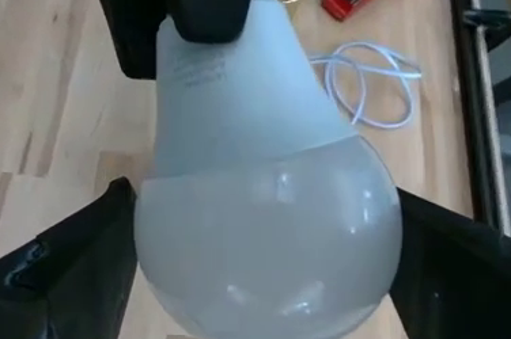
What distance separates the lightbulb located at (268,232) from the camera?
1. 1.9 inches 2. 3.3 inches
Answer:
2.
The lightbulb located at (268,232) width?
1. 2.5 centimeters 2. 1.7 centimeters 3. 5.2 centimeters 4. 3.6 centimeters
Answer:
3.
